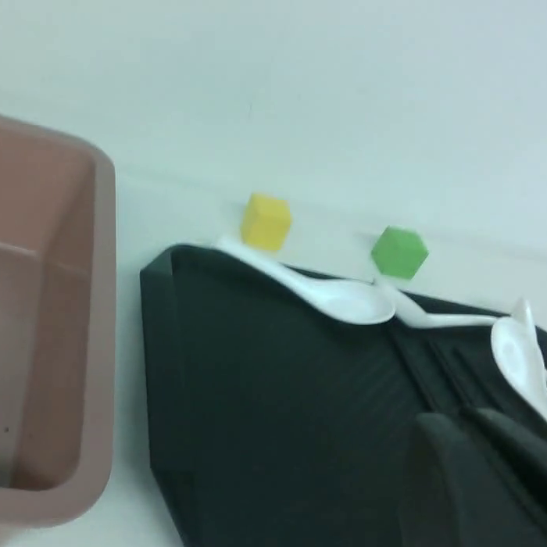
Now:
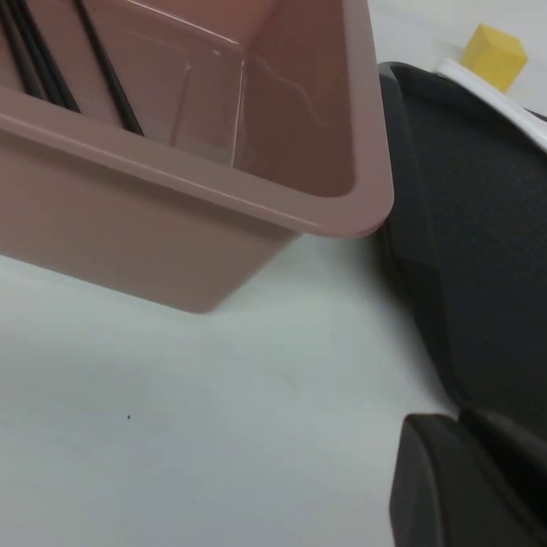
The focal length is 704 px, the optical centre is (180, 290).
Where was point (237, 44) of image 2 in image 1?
[35, 252]
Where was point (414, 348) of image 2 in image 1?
[182, 536]
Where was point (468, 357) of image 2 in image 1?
[225, 537]
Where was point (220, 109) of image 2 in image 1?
[18, 326]
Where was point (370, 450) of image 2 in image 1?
out of view
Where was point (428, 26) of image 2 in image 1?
[217, 188]
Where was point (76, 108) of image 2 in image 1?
out of view
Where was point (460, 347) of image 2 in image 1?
[219, 528]
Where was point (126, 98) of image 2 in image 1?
out of view
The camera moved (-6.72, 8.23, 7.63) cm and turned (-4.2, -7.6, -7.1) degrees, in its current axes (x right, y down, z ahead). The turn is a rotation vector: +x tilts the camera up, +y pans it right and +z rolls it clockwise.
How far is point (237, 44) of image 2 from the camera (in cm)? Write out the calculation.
Match in image 1: (35, 252)
Lens distortion: small
Without the rotation = (35, 252) rotated by (4.2, 7.6, 7.1) degrees = (138, 189)
Shift in y = 189 - 44 = 145 px
Pixels from centre = 189 - 290 = -101 px
Depth = (focal length * move down - pixels from centre * move ahead) / shift = (704 * 8.23 - (-101) * 7.63) / 145 = (5793.92 - (-770.63)) / 145 = 6564.55 / 145 = 45.3 cm
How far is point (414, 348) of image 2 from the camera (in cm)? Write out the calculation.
Match in image 1: (182, 536)
Lens distortion: small
Without the rotation = (182, 536) rotated by (4.2, 7.6, 7.1) degrees = (248, 485)
Shift in x = 248 - 414 = -166 px
Pixels from centre = 248 - 180 = 68 px
Depth = (focal length * move right - pixels from centre * move ahead) / shift = (704 * (-6.72) - 68 * 7.63) / (-166) = (-4730.88 - 518.84) / (-166) = -5249.72 / (-166) = 31.6 cm
